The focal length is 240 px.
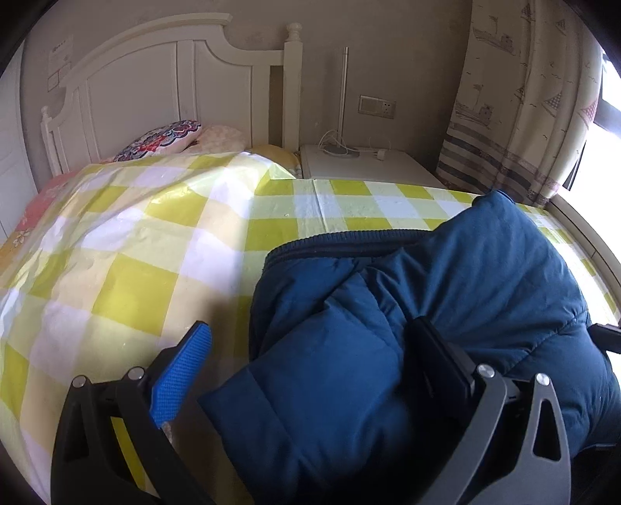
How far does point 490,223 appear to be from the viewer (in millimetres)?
122

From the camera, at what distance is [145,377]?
62 mm

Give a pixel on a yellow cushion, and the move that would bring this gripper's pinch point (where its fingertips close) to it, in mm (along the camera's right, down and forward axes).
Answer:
(274, 154), offset (-128, -410, 693)

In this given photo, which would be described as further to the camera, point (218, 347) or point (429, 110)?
point (429, 110)

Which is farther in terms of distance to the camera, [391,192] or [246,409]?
[391,192]

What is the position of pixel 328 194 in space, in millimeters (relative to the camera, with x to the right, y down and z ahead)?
(26, -84, 320)

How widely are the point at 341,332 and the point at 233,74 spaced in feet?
3.22

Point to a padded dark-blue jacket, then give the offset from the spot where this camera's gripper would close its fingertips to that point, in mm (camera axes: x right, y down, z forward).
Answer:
[446, 303], offset (71, -10, -23)

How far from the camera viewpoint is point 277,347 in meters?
0.09

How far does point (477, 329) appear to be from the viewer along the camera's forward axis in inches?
3.79

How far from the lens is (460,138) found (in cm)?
69.1

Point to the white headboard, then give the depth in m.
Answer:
(155, 86), 0.641 m

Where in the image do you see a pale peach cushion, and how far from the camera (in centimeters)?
[223,136], 74.8 centimeters

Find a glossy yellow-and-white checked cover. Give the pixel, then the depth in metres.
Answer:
[128, 249], 0.151 metres

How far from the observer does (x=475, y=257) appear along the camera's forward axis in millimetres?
113

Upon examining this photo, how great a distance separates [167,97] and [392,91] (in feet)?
3.09

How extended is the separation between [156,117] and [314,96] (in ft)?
2.21

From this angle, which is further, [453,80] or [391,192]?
[453,80]

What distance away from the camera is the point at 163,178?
230 mm

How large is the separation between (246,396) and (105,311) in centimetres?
11.9

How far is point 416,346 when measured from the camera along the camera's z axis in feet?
0.31

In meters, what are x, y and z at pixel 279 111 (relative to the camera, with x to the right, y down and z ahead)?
(-0.116, -0.571, 0.822)

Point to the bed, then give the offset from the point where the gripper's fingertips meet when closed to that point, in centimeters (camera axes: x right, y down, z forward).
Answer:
(117, 272), offset (-14.0, -2.3, 0.3)
